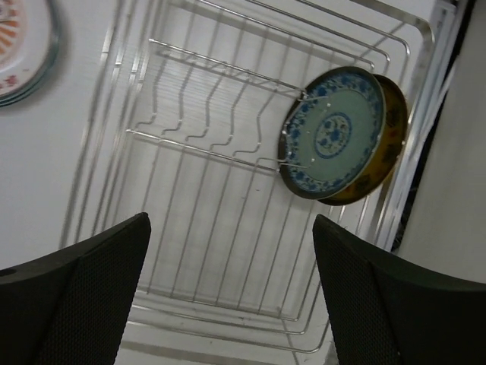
Which half of the photo, right or left, would you crop off to keep the blue plate at column 332, row 128?
A) left
B) right
A
Which side of the blue plate at column 332, row 128 would you tap to send it away from the middle of the picture, left or right?
A) left
B) right
A
